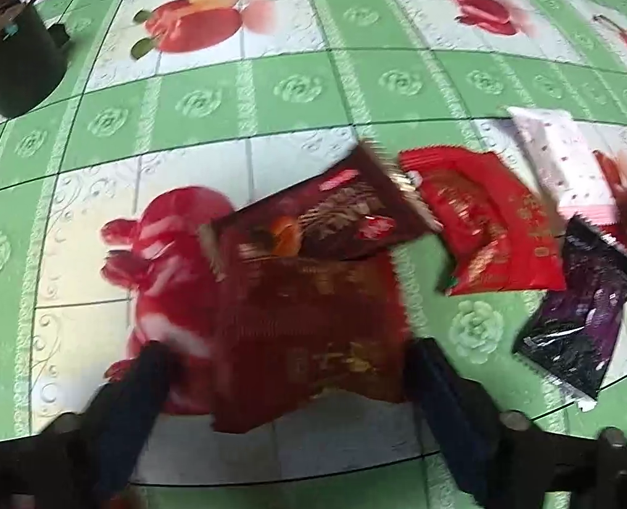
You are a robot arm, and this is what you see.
Input: I'm wondering how far the dark round tin at pixel 11,55 is from the green fruit-print tablecloth at pixel 295,85. Use a full sentence.
Output: The Euclidean distance from the green fruit-print tablecloth at pixel 295,85 to the dark round tin at pixel 11,55 measures 6.5 inches.
Input: I'm wondering how far the point at 288,210 is from the point at 71,367. Use a full sentence.
Output: The Euclidean distance from the point at 71,367 to the point at 288,210 measures 4.0 inches.
Input: I'm wondering how far the blurred dark red packet at pixel 308,333 is from the point at 440,377. Use a full sentence.
Output: The Euclidean distance from the point at 440,377 to the blurred dark red packet at pixel 308,333 measures 1.5 inches.
Input: I'm wondering how far the point at 88,445 is from the point at 31,152. Use a full sentence.
Output: The Euclidean distance from the point at 31,152 to the point at 88,445 measures 6.7 inches.
